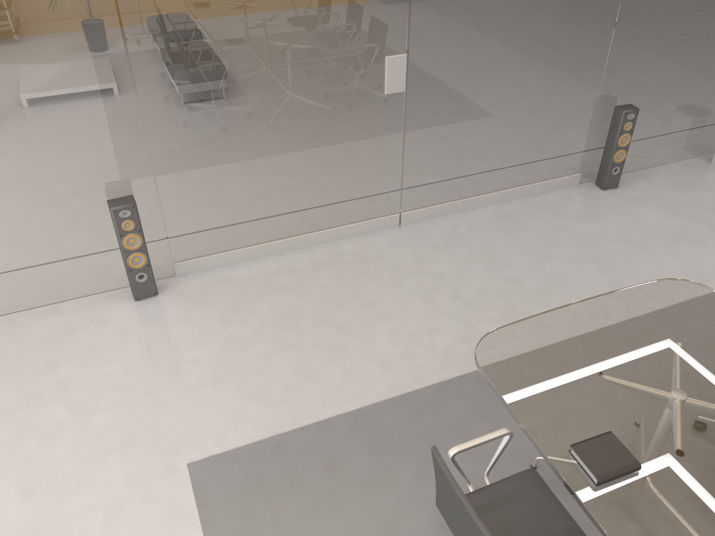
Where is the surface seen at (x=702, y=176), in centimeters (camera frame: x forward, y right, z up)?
(546, 304, 80)

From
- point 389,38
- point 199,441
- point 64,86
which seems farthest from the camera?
point 389,38

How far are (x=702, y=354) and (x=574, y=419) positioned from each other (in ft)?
2.39

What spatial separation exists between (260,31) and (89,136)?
1.15 meters

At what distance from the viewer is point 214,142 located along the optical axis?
385cm

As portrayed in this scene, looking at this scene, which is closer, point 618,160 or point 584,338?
point 584,338

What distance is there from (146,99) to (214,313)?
4.45ft

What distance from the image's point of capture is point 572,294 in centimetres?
411

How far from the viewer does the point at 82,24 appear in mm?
3225

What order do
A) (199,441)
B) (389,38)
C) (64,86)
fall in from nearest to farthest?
1. (199,441)
2. (64,86)
3. (389,38)

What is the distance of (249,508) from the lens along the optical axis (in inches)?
112

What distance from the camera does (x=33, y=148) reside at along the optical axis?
346 cm

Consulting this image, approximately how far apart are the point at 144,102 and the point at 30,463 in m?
2.02

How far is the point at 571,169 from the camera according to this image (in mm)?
5206

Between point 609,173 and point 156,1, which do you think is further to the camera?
point 609,173

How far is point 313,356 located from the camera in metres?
3.64

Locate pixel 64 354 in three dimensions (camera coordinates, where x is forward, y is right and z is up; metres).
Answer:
(3.66, -1.73, -0.51)

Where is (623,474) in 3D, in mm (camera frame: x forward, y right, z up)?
(2119, 911, -706)

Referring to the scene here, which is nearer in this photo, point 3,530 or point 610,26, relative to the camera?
point 3,530

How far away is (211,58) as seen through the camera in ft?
11.7

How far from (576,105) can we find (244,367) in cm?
325

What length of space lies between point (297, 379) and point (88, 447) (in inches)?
44.0

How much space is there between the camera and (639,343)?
106 inches
